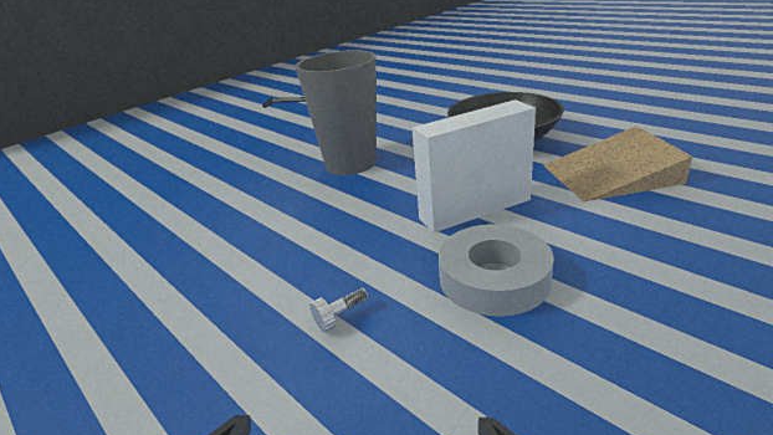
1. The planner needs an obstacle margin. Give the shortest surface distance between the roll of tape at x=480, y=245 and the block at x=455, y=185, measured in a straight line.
about 3 centimeters
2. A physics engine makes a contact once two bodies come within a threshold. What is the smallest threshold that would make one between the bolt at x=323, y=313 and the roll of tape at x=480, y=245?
about 5 centimeters
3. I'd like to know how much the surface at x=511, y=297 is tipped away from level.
about 90 deg
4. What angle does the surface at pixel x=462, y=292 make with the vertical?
about 0 deg
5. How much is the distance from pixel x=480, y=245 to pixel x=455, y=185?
about 6 centimeters
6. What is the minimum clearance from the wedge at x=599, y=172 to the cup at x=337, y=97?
about 15 centimeters
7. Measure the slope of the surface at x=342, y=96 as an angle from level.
about 84 deg
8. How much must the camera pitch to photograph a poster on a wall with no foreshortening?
about 31 deg
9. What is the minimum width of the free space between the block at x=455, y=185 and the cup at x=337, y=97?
about 10 centimeters
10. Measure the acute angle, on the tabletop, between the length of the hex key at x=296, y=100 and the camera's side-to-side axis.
about 14 deg
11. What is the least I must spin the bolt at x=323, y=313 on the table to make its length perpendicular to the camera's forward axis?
about 35 deg
